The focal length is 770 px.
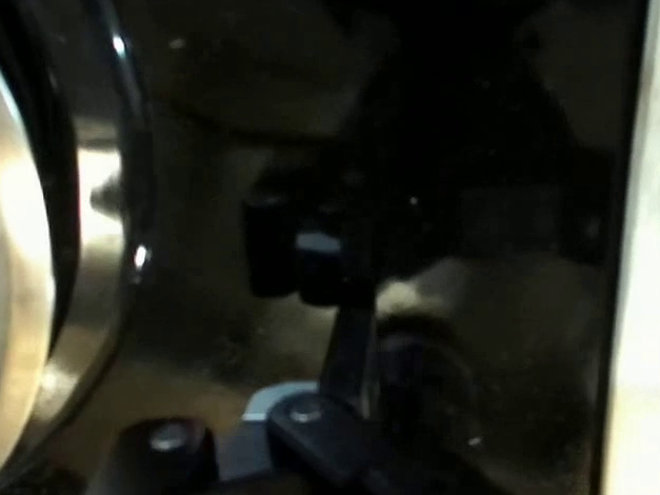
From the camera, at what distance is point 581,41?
0.461 ft

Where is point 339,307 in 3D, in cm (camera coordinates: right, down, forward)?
(0.2, 1.2, 15.5)

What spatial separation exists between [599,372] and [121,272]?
0.104 meters

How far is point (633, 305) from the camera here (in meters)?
0.151

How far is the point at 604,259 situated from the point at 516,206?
0.90 inches

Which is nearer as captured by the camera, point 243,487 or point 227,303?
point 243,487

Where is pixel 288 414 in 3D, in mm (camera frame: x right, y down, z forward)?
(-6, 25, 115)

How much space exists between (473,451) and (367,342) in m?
0.054

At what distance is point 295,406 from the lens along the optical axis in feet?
0.383

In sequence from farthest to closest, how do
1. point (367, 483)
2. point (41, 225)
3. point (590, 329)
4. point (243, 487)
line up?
point (590, 329) → point (41, 225) → point (243, 487) → point (367, 483)

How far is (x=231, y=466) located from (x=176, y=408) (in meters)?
0.065

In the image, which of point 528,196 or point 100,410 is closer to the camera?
point 528,196

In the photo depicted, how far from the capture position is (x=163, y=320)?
169 millimetres

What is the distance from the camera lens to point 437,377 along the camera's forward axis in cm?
17.0

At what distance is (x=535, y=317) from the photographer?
0.163 metres

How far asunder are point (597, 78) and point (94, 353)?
11.7 centimetres

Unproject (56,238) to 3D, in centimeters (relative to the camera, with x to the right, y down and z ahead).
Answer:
(-4.8, -0.2, 14.6)

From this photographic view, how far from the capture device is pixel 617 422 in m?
0.163

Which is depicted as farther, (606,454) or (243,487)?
(606,454)

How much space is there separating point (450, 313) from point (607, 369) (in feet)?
0.127

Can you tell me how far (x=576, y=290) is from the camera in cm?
16.0

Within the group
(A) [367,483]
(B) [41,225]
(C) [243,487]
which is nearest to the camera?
(A) [367,483]

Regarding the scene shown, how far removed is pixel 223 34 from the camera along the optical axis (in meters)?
0.146
